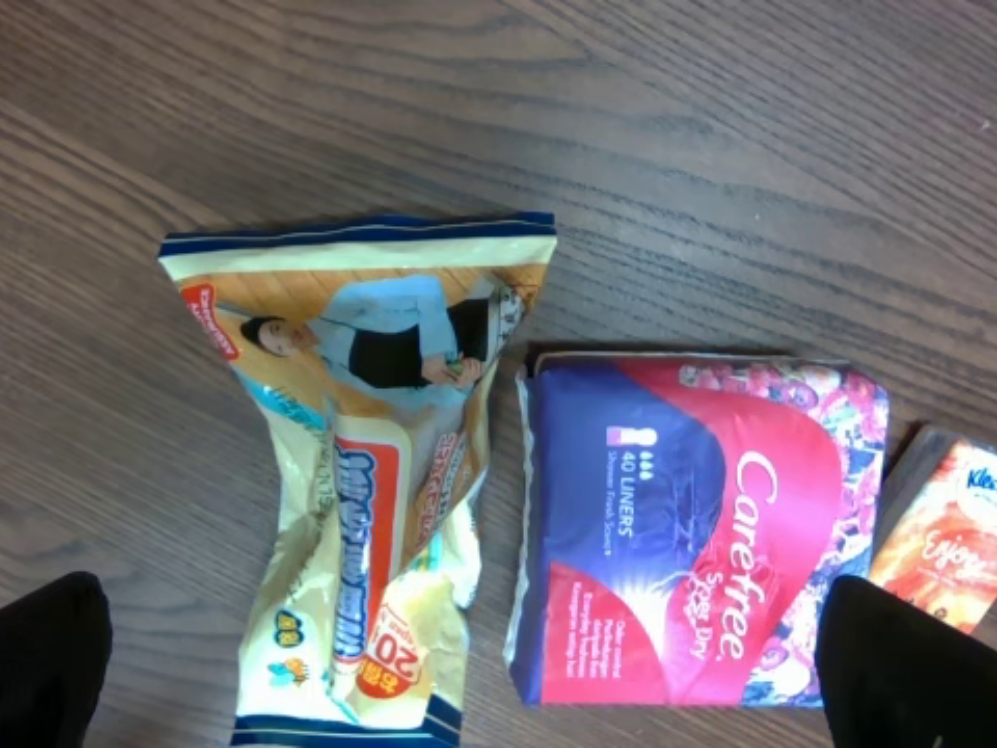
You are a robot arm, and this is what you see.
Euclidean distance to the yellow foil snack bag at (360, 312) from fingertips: 14 centimetres
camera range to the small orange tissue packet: 26 centimetres
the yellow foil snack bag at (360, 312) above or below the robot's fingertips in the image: above
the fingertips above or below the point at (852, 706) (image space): above
